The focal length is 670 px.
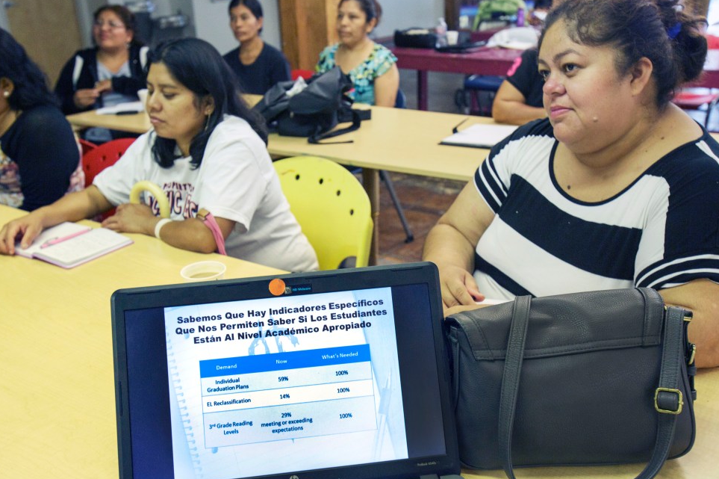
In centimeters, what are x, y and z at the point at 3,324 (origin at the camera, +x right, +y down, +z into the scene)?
(-74, 18, 139)

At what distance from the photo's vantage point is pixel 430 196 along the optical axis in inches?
177

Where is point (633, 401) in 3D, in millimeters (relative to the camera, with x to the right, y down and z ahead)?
(348, 206, 847)

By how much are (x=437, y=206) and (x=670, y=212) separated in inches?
122

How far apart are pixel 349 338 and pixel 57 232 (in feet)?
4.19

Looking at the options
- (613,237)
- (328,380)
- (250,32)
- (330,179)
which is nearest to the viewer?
(328,380)

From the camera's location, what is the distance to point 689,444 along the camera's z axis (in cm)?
88

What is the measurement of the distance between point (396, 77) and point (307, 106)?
3.64 ft

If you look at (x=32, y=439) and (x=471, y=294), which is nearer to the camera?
(x=32, y=439)

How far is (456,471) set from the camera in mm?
871

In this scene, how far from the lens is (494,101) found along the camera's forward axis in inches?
119

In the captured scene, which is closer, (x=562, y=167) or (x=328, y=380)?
(x=328, y=380)

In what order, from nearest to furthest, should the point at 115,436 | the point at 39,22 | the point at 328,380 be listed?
1. the point at 328,380
2. the point at 115,436
3. the point at 39,22

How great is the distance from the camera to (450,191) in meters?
4.57

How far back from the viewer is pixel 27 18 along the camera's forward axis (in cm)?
605

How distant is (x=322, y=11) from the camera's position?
5794 millimetres

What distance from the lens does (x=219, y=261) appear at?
1.64m

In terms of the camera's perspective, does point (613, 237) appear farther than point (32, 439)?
Yes

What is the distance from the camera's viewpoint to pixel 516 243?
1441 mm

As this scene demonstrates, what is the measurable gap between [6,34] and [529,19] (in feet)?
17.4

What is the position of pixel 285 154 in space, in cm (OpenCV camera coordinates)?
(-31, -36, 284)

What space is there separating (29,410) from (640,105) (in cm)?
120

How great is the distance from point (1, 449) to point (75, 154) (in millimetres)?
1502
